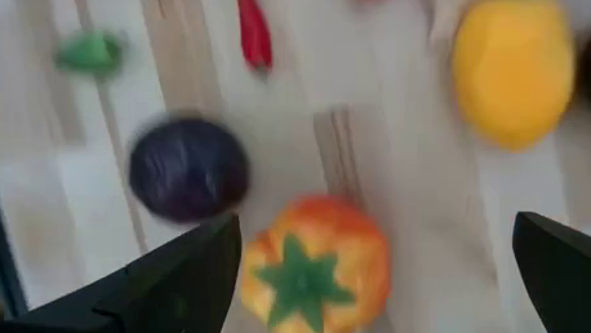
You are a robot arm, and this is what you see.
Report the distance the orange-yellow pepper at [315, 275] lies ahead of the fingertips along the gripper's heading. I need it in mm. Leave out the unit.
67
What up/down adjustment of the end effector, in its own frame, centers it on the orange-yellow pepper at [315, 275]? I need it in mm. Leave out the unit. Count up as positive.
-62
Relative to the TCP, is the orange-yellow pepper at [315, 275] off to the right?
No.
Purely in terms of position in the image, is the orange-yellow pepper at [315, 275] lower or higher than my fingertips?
Lower.
